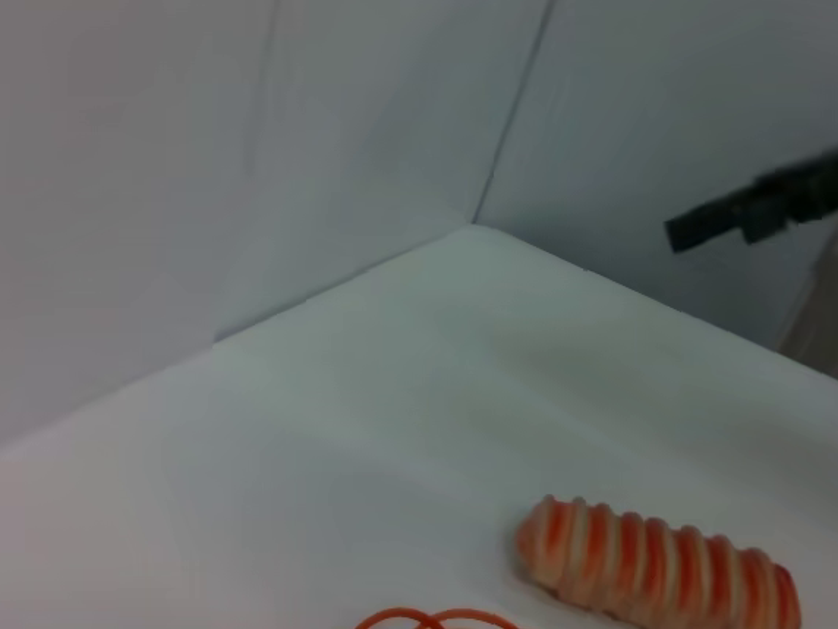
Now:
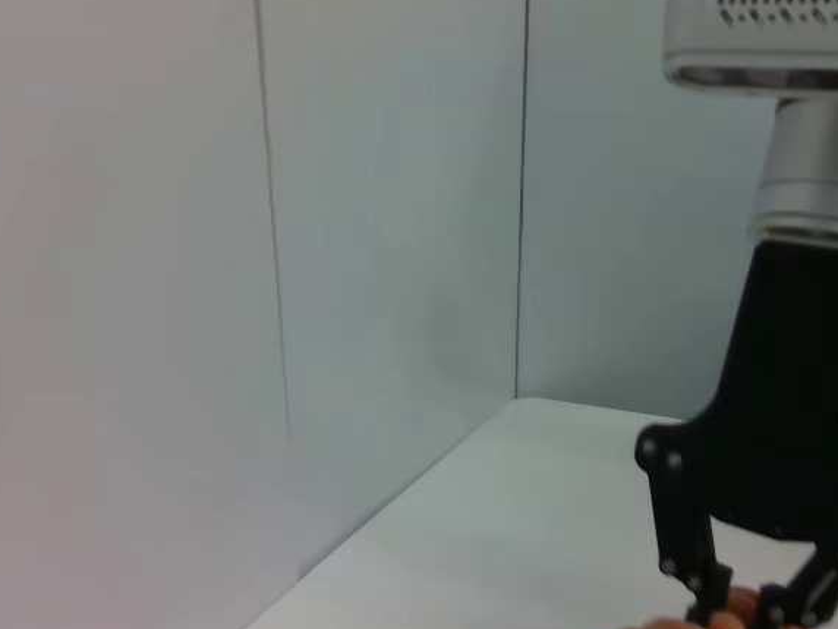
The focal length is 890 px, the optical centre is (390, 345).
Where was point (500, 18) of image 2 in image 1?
out of view
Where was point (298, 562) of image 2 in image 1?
[216, 324]
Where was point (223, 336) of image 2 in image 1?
[194, 53]
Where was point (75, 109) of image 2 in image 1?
out of view
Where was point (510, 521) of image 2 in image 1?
[439, 341]
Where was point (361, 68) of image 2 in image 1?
out of view
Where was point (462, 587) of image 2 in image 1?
[377, 391]
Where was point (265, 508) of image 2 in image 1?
[196, 259]
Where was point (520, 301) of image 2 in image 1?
[508, 123]
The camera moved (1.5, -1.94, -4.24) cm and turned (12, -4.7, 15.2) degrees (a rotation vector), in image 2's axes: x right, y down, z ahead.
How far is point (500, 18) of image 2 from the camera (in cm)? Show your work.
Same point in image 1: out of view, so can't triangulate
Depth: about 82.2 cm
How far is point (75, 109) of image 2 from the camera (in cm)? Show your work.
Same point in image 1: out of view, so can't triangulate
Depth: about 42.3 cm
